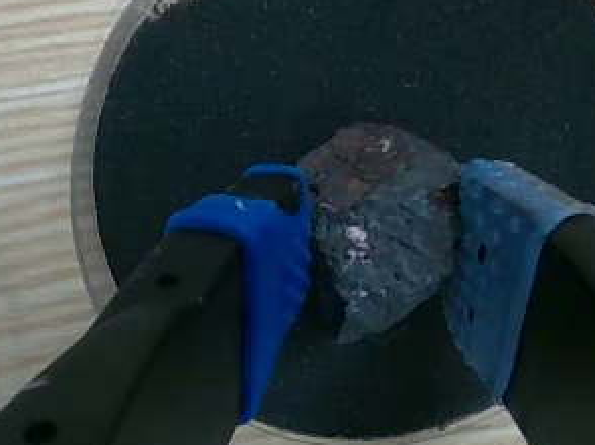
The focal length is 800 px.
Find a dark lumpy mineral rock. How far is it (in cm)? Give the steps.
Location: (383, 183)
Edge pixels: (314, 241), (453, 216)
Size in the image = √((453 - 314)² + (241 - 216)²) = 141 px
Real size ≈ 2.6 cm
Depth = focal length · real size / size in the image = 800 · 2.6 / 141 = 14.8 cm
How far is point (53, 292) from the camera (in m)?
0.126
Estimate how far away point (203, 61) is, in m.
0.121
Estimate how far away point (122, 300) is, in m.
0.103
